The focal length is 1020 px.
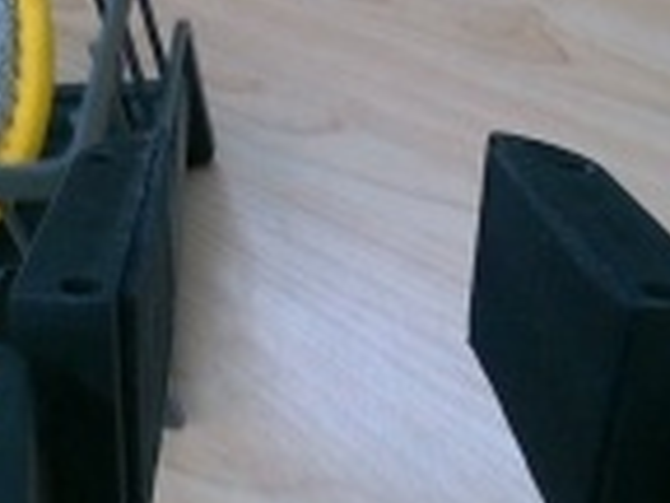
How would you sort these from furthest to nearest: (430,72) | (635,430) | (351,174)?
(430,72), (351,174), (635,430)

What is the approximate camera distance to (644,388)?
0.257 feet

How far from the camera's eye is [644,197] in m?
0.30

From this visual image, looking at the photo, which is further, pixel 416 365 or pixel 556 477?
pixel 416 365

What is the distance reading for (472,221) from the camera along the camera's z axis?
29.5 centimetres

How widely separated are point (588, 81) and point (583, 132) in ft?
0.07

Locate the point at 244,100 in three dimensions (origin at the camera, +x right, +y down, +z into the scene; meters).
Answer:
(-0.030, -0.050, 0.330)

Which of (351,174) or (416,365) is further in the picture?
(351,174)

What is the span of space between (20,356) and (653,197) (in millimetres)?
252

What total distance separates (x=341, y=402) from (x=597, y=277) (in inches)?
7.44

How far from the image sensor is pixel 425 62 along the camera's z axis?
13.17 inches

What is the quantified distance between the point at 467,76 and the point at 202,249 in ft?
0.34

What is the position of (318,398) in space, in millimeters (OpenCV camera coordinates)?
(-5, 38, 266)

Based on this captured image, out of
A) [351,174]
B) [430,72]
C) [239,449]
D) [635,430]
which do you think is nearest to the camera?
[635,430]

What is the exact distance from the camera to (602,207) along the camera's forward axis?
92 mm

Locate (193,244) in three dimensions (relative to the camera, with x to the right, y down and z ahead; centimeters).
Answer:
(-4.2, -0.2, 29.8)

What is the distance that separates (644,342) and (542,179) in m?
0.02

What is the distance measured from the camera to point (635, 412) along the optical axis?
3.12 inches

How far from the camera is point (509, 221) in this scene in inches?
3.86

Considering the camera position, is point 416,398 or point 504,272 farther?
point 416,398

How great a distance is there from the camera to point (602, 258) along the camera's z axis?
0.273 ft

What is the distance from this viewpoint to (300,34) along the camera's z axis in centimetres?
34.7

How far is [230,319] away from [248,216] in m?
0.04
